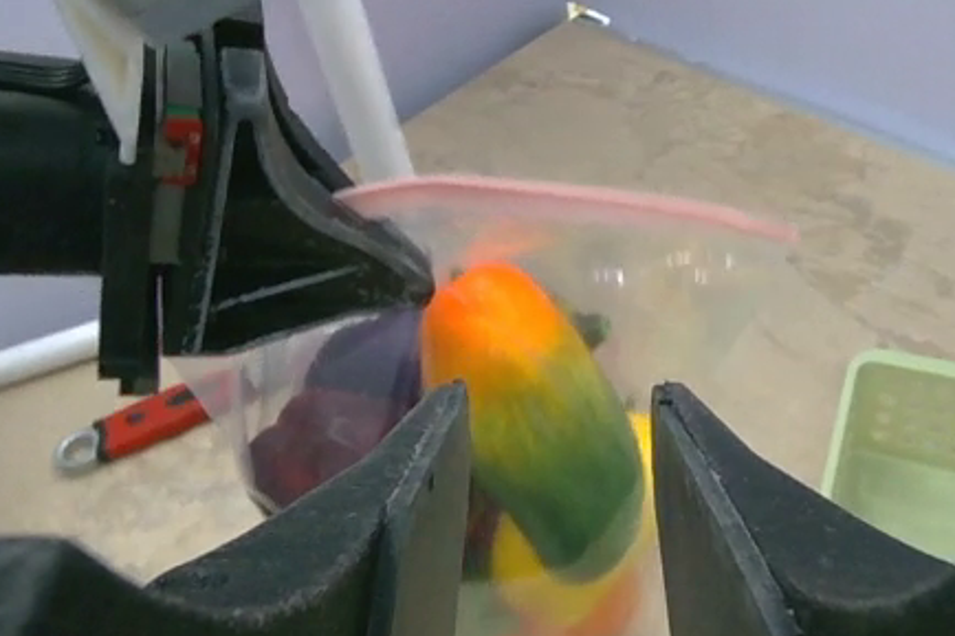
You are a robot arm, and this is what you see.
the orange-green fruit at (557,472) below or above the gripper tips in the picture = Below.
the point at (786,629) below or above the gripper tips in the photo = Below.
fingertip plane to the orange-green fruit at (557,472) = 8.2 cm.
